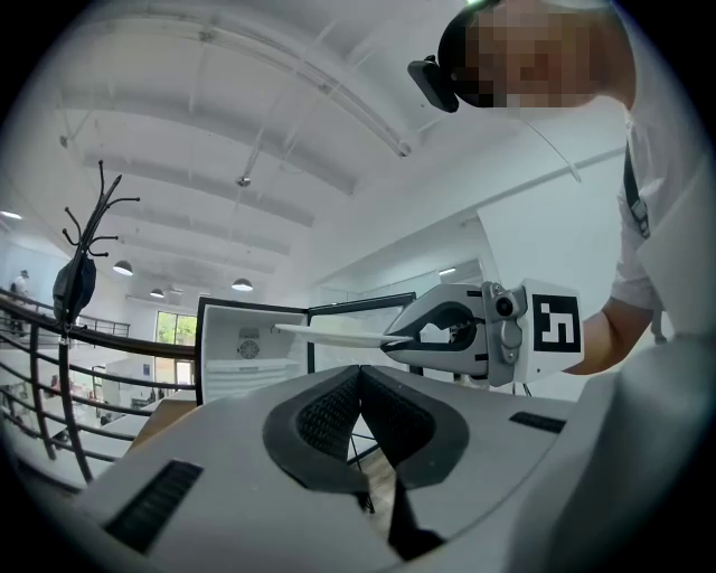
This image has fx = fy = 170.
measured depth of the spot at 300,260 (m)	4.33
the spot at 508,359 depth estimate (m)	0.12
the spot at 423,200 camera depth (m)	1.98
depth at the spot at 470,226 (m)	2.83
